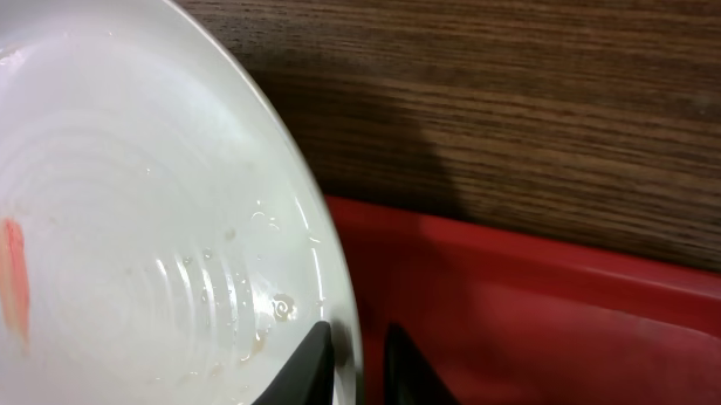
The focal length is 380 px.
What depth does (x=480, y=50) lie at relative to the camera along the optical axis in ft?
0.34

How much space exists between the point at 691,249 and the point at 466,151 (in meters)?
0.06

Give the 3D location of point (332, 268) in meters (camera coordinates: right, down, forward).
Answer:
(-0.007, 0.016, 0.092)

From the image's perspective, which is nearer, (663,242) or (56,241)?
(663,242)

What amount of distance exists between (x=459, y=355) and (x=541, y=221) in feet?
0.14

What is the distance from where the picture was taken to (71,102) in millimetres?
110

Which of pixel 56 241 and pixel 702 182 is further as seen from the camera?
pixel 56 241

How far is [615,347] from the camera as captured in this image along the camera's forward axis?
9.5 cm

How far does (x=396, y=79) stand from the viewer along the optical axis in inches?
4.25

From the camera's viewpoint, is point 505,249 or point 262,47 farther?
point 262,47

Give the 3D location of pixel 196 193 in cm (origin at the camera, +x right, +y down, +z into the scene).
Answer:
(-4.5, -0.2, 10.4)

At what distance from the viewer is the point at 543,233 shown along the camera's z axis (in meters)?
0.10

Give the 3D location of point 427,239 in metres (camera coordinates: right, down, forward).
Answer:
(0.016, 0.009, 0.092)

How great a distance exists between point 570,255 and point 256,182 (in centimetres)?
7.7

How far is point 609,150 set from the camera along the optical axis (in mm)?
95

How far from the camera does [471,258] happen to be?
3.65 inches

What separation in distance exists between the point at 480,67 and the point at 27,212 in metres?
0.14

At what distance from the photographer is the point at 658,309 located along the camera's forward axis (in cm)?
8.8

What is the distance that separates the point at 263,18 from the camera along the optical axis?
118mm

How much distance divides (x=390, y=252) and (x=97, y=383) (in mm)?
102

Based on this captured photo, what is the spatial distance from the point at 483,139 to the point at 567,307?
48 millimetres
